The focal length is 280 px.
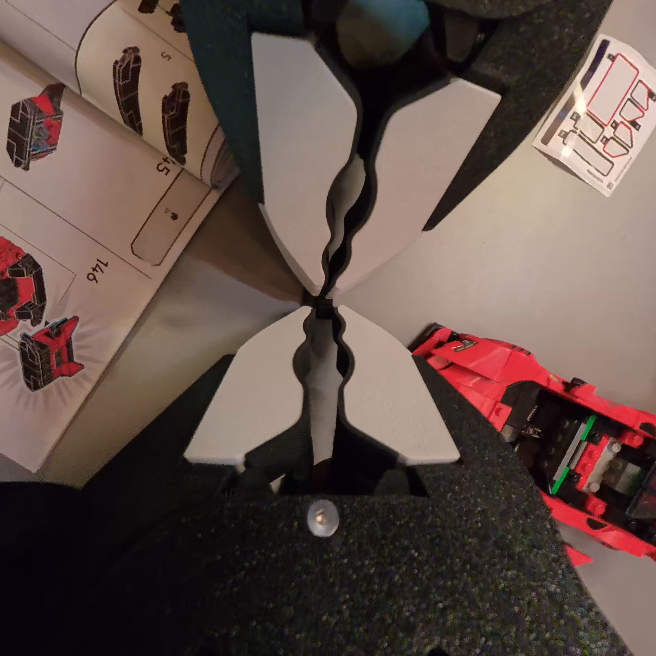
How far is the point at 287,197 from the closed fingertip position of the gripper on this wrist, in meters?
0.065

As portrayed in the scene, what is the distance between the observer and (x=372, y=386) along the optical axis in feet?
0.271

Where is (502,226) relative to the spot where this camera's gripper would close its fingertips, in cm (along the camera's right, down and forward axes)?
(9.7, -4.6, 0.6)

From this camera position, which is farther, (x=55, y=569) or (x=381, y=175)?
(x=55, y=569)

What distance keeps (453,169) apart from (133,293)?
154 millimetres

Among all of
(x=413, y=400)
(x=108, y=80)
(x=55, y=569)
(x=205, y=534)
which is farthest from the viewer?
(x=55, y=569)

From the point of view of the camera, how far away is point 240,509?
0.167ft

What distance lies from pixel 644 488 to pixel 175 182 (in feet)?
0.900

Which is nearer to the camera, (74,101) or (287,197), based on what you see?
(287,197)

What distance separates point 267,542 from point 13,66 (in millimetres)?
226

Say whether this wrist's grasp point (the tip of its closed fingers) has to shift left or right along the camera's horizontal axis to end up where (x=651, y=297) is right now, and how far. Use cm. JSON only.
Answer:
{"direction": "right", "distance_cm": 18.5}

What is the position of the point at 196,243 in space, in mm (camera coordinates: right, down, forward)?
(-68, -44, 143)

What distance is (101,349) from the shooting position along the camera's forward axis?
14.4 cm

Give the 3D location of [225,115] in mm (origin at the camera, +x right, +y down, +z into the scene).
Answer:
(-27, -55, 72)

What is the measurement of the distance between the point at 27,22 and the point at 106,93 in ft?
0.119

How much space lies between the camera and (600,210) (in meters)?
0.151

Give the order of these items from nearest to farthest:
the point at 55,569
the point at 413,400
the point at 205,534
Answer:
the point at 205,534, the point at 413,400, the point at 55,569

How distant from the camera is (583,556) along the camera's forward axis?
145mm

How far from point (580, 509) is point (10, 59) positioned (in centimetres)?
35.0

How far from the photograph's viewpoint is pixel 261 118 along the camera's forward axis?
72 millimetres

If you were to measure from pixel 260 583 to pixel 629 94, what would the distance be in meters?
0.257

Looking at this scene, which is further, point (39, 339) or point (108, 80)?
point (39, 339)

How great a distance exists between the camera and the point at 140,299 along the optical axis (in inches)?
5.63

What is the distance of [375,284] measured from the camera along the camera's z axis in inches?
5.89

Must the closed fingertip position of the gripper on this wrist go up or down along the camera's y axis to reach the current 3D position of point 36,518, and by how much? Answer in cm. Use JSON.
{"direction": "down", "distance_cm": 10.4}

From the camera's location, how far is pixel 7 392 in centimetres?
14.4

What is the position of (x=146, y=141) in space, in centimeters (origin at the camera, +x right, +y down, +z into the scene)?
(-8.3, -8.5, 12.6)
